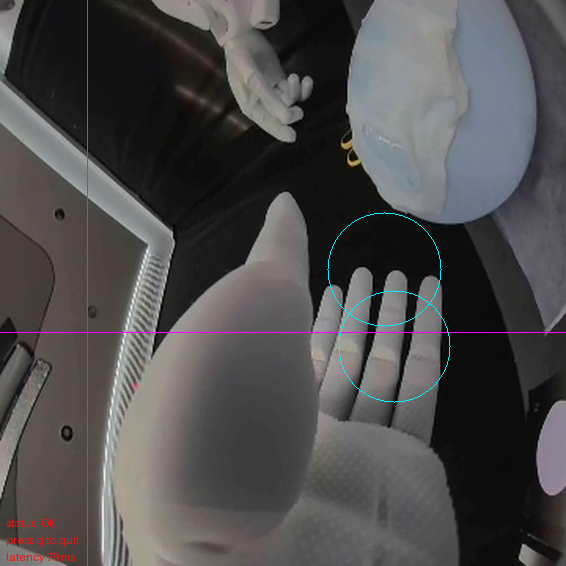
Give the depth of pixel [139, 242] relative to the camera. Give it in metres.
1.28 metres
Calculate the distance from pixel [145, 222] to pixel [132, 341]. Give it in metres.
0.69 metres
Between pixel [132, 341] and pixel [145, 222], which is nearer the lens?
pixel [132, 341]
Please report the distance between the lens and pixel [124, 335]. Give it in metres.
1.05 metres
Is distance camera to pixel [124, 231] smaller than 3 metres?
yes
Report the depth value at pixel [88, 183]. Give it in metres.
1.09 metres
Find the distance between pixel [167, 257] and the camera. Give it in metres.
1.38 metres
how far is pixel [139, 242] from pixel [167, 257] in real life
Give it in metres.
0.23 metres
